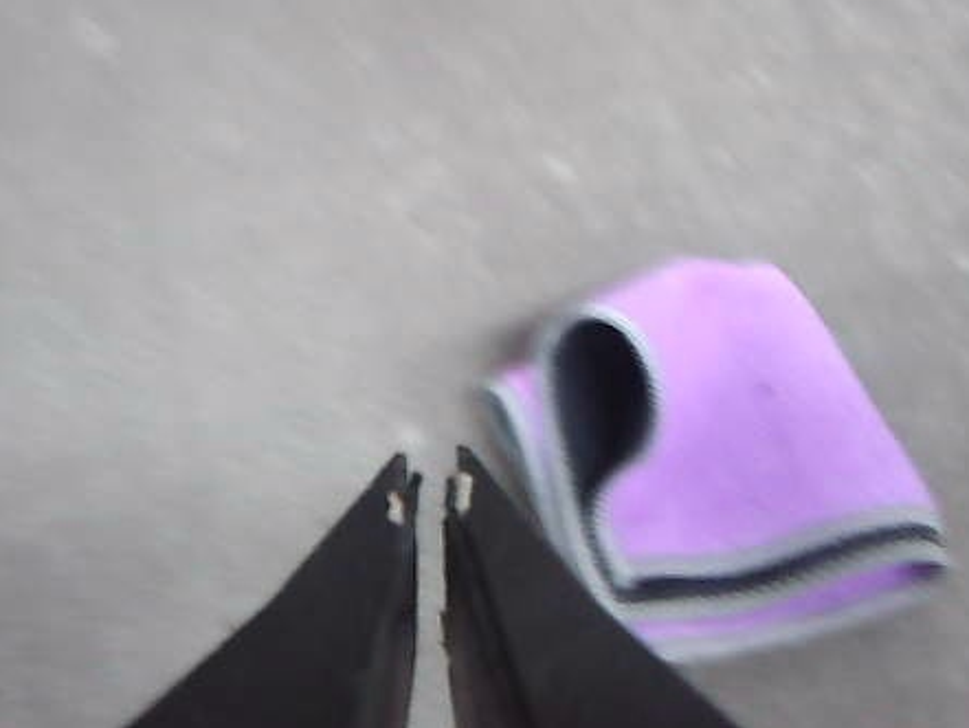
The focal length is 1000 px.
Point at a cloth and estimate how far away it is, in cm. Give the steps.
Pixel: (717, 476)
Edges: (605, 291), (810, 634)
Size in the image = √((810 − 605)² + (634 − 291)²) = 400 px
Physical size ≈ 12.5 cm
Depth = focal length × physical size / size in the image = 1000 × 12.5 / 400 = 31.2 cm
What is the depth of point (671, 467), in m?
0.33
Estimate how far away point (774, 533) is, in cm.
32.2
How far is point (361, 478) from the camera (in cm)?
34.4
